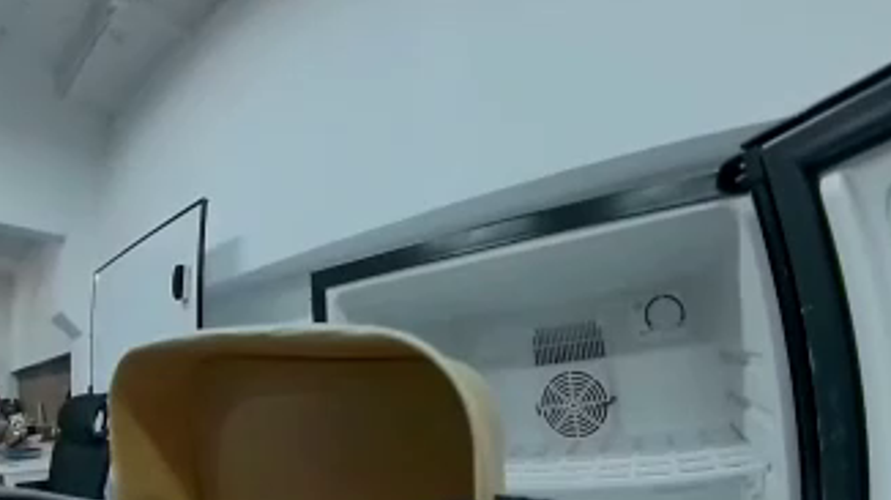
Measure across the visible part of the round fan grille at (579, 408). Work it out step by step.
True span ≈ 8.2 cm
Edge pixels: (551, 380), (599, 428)
Span in pixels = √((599 − 551)² + (428 − 380)²) = 68 px
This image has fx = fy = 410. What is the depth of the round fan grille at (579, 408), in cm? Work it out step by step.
Depth = focal length × true span / span in pixels = 410 × 8.2 / 68 = 49.4 cm
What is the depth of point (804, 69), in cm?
60.6
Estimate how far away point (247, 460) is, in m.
0.154
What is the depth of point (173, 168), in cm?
160.0
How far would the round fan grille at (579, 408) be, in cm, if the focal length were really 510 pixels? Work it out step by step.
Depth = focal length × true span / span in pixels = 510 × 8.2 / 68 = 61.5 cm
